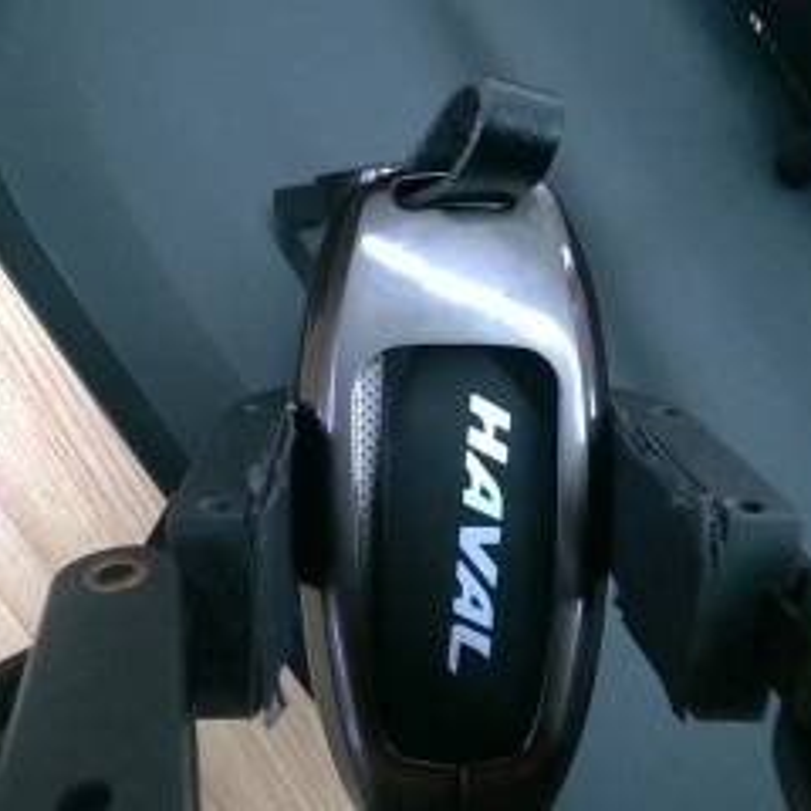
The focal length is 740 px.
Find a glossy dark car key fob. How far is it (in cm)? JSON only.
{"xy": [451, 532], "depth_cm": 8.3}
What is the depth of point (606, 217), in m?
0.155
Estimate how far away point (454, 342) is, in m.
0.079
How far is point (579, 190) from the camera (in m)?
0.155
